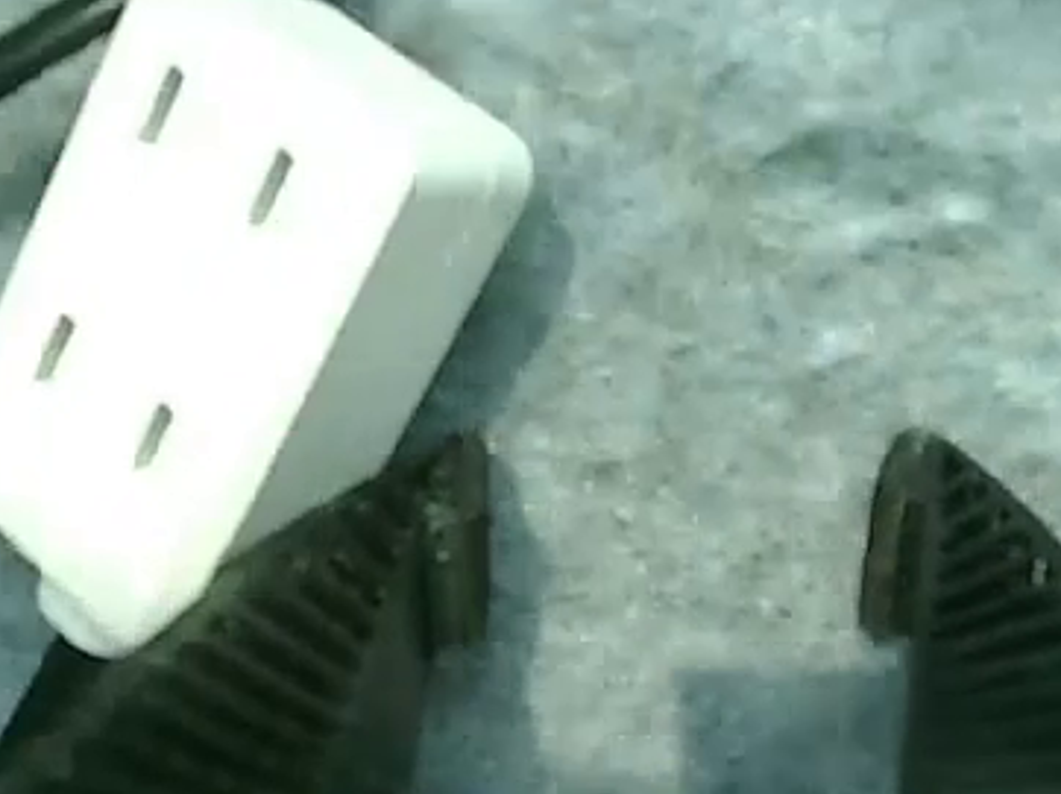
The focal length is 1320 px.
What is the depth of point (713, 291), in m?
0.12
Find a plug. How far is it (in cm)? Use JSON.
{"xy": [274, 221], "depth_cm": 9.5}
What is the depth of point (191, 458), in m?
0.10
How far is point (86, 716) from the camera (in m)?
0.08
